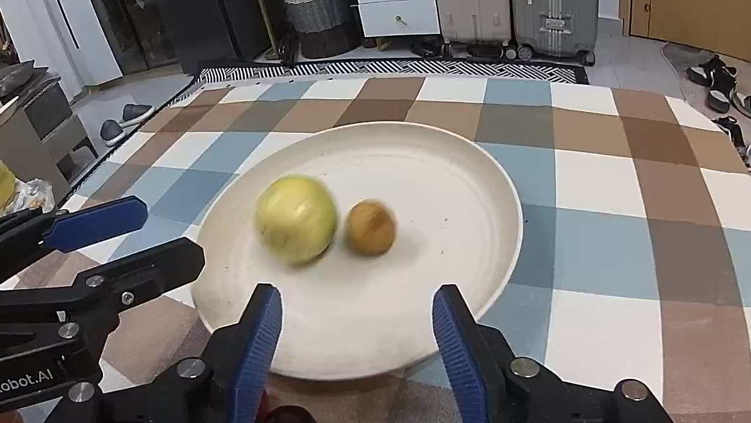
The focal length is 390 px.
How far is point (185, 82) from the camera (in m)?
2.016
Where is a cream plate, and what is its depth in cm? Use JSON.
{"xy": [357, 317], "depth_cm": 19.6}
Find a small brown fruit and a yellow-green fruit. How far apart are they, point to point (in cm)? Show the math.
Small brown fruit: pixel (371, 229), depth ≈ 21.5 cm
Yellow-green fruit: pixel (294, 212), depth ≈ 21.2 cm
Offset across the image ≈ 4.4 cm
Depth offset = 21.5 - 21.2 = 0.3 cm
Total distance = √(offset across the image² + depth offset²) = √(4.4² + 0.3²) = 4.4 cm
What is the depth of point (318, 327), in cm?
19.5
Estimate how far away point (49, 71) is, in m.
1.265
